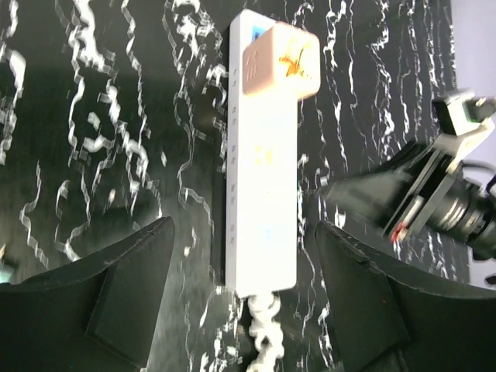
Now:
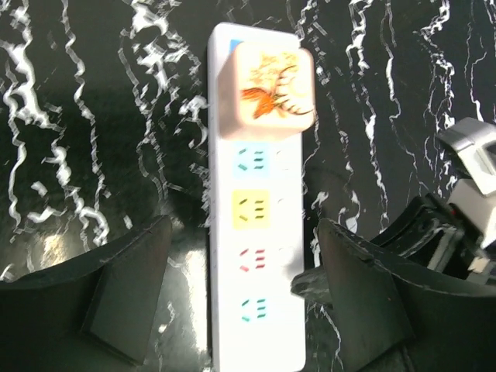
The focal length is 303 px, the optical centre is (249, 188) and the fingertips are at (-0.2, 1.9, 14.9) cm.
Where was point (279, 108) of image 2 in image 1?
[301, 73]
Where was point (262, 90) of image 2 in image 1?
[290, 59]
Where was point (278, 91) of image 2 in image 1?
[300, 62]
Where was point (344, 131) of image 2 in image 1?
[320, 110]
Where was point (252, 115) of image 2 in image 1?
[284, 74]
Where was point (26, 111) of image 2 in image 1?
[87, 54]
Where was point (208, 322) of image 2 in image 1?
[221, 248]
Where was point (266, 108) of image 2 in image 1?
[292, 71]
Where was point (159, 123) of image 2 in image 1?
[190, 81]
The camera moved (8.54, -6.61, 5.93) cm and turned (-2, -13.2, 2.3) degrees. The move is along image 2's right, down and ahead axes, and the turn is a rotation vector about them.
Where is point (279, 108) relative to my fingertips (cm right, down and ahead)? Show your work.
Match in image 1: (301, 73)
Lens distortion: small
Corrected for the turn = (301, 73) rotated by (2, 13.2, -2.3) degrees = (373, 49)
Parallax in x = 373 - 279 = 94 px
Pixels from centre = 373 - 249 = 124 px
Depth = (focal length · move right - pixels from centre · move ahead) / parallax = (303 · 8.54 - 124 · 5.93) / 94 = (2587.62 - 735.32) / 94 = 1852.3 / 94 = 19.7 cm
Right of the camera = (x - centre x) · depth / focal length = (279 - 249) · 19.7 / 303 = 2.0 cm
Down from the camera = (y - centre y) · depth / focal length = (108 - 188) · 19.7 / 303 = -5.2 cm
Offset = (right, down, depth) - fingertips = (2.0, -5.2, 19.7) - (-0.2, 1.9, 14.9) = (2.2, -7.1, 4.8) cm
Is that point where the fingertips would close? no
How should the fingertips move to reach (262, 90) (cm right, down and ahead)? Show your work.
Match in image 1: (290, 59)
Lens distortion: small
Corrected for the turn = (290, 59) rotated by (2, 13.2, -2.3) degrees = (360, 35)
Parallax in x = 360 - 262 = 98 px
Pixels from centre = 360 - 249 = 111 px
Depth = (focal length · move right - pixels from centre · move ahead) / parallax = (303 · 8.54 - 111 · 5.93) / 98 = (2587.62 - 658.23) / 98 = 1929.39 / 98 = 19.7 cm
Right of the camera = (x - centre x) · depth / focal length = (262 - 249) · 19.7 / 303 = 0.8 cm
Down from the camera = (y - centre y) · depth / focal length = (90 - 188) · 19.7 / 303 = -6.4 cm
Offset = (right, down, depth) - fingertips = (0.8, -6.4, 19.7) - (-0.2, 1.9, 14.9) = (1.0, -8.3, 4.8) cm
Is that point where the fingertips would close? no
